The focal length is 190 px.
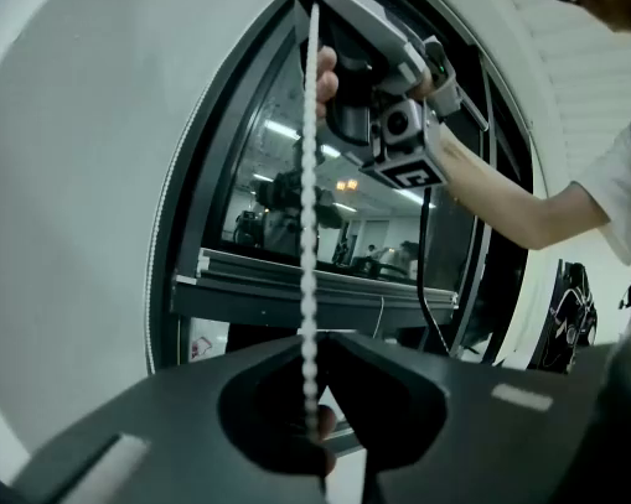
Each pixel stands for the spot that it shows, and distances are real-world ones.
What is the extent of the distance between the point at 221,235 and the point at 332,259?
0.203m

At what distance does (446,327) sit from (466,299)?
121 millimetres

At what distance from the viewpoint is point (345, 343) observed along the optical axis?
0.275 ft

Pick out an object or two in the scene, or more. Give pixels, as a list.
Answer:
- chain (308, 177)

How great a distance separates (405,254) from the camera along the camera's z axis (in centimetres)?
42.9

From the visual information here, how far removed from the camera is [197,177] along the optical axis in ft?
0.787

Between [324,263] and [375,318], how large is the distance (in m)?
0.177

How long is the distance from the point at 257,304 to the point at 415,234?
1.298ft

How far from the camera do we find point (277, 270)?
0.309 m

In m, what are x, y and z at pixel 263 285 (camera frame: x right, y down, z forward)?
(-0.085, 0.055, 0.300)

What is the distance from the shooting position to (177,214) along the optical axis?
234 mm

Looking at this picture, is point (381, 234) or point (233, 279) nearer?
point (233, 279)

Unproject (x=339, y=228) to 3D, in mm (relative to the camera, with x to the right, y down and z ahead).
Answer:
(46, -46, 361)

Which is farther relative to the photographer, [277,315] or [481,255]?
[481,255]

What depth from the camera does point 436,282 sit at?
47.7cm

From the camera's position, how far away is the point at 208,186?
0.815 ft

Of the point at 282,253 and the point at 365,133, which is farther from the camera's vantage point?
the point at 282,253

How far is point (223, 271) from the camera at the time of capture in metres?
0.275
